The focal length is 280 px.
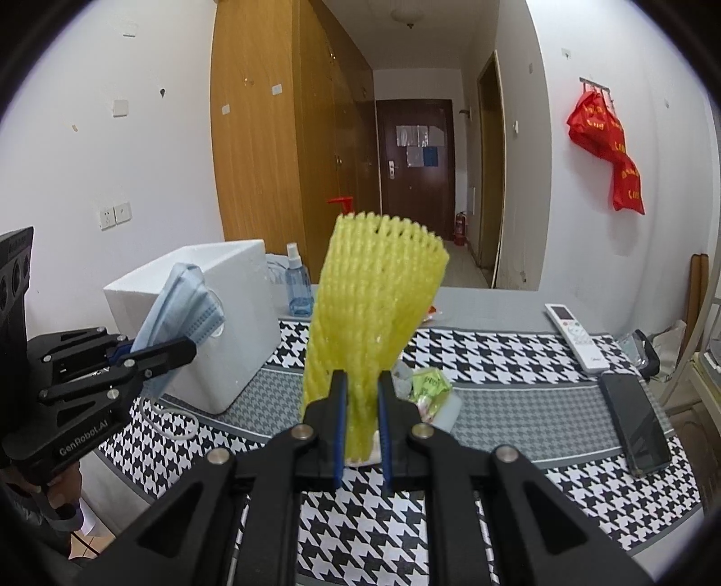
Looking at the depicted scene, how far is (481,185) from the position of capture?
238.4 centimetres

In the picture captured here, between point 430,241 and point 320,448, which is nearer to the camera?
point 320,448

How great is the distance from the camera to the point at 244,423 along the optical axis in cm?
26.8

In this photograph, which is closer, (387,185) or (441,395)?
(441,395)

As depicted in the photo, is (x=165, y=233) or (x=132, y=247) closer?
(x=132, y=247)

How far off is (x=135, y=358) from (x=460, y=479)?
167mm

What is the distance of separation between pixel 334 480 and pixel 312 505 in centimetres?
17.3

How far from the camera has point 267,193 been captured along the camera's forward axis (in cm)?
139.0

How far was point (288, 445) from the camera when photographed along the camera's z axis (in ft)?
0.231

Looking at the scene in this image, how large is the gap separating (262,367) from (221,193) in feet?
4.988

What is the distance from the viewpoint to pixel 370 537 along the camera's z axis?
0.157 m

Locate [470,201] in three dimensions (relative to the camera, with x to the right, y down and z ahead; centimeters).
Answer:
(136.0, -131.4, 307.8)

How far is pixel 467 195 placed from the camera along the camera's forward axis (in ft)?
10.593

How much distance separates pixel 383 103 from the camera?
2.973 m

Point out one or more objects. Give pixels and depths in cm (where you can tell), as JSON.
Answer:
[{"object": "houndstooth tablecloth", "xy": [517, 356], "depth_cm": 33.5}, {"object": "blue spray bottle", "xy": [296, 289], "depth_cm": 46.0}, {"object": "yellow foam net sleeve", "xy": [373, 298]}, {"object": "green packet", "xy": [431, 382], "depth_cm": 25.3}, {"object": "phone", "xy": [635, 428]}, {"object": "remote", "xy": [575, 337], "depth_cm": 32.2}]

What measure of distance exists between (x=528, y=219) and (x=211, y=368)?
1.604m

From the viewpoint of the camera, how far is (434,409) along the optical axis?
0.251 m

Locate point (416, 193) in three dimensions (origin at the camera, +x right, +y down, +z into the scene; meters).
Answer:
(0.754, -1.535, 3.482)
